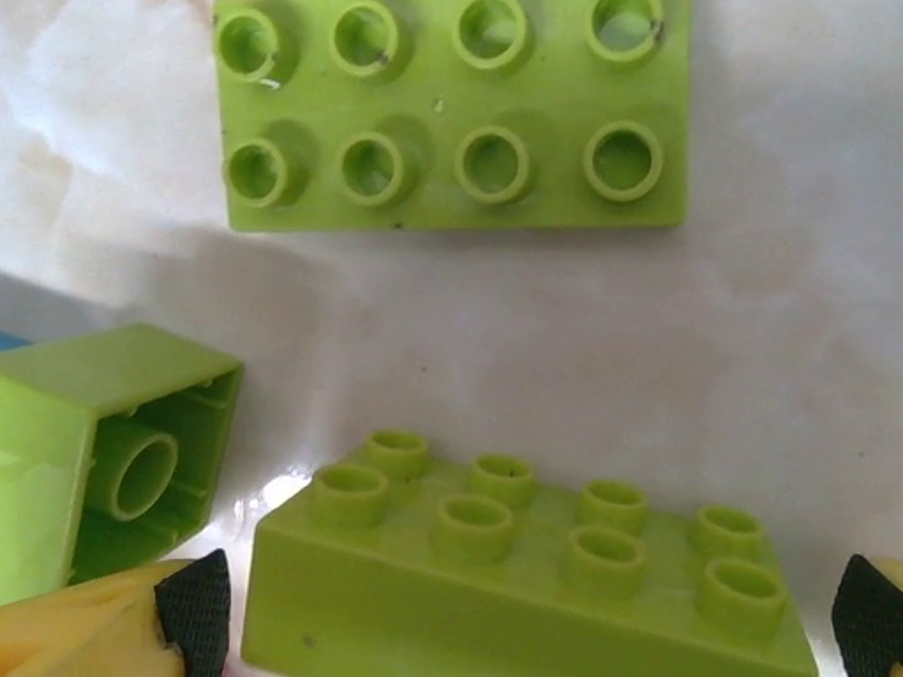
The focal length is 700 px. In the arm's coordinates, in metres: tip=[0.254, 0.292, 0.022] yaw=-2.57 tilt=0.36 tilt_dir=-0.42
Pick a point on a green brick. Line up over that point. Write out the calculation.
Green brick: pixel (480, 598)
Where the gripper would land: (530, 593)
Gap right in the picture: about -0.003 m
Gap up in the picture: about 0.009 m
Picture right, in the arm's axes = (cos(yaw), sin(yaw)) = (cos(-2.57), sin(-2.57)) = (-0.841, -0.541)
Picture up, in the arm's axes = (-sin(yaw), cos(yaw)) = (0.541, -0.841)
Move = gap right * picture right + gap up * picture up = -0.003 * (-0.841, -0.541) + 0.009 * (0.541, -0.841) = (0.007, -0.006) m
Goal = tip + move = (0.254, 0.292) + (0.007, -0.006) = (0.261, 0.286) m
Length of the move = sqrt(0.007^2 + (-0.006)^2) = 0.009 m
Lined up before moving (within 0.02 m)? 0.009 < 0.02, so yes
